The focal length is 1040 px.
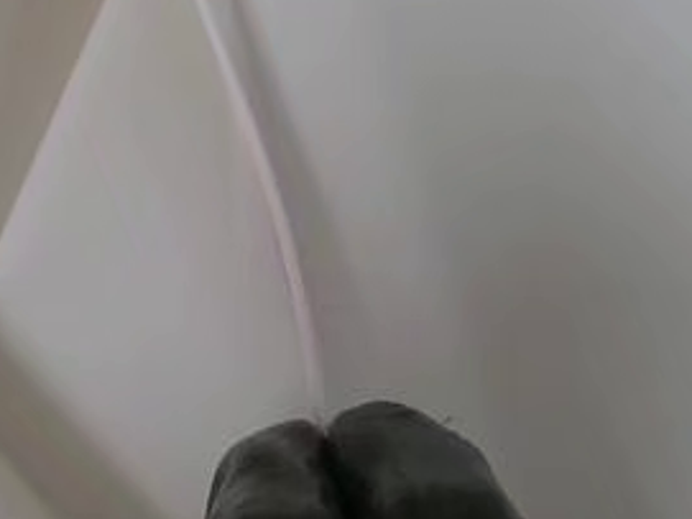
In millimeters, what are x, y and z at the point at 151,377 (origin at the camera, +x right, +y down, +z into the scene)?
(-24, 14, 125)

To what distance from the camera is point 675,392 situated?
111 mm

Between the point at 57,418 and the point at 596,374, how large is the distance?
6.4 cm

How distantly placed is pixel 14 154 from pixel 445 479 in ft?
0.278

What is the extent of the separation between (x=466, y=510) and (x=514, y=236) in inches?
2.18

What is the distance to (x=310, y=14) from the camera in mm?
139

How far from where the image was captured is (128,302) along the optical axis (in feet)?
0.420

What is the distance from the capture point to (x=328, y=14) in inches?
5.46

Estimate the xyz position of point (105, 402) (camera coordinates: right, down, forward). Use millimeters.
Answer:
(-30, 18, 125)

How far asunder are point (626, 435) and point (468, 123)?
41 mm

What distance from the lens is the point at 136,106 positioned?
139 mm

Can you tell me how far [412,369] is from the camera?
4.65 inches

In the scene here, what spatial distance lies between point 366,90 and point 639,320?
0.146 feet

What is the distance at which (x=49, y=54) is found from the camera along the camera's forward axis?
0.138 m

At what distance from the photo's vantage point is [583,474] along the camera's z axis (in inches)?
4.22

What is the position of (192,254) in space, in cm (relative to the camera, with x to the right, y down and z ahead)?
(-1.9, 0.0, 12.8)

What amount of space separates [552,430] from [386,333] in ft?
0.074

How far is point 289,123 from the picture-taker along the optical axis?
133 millimetres
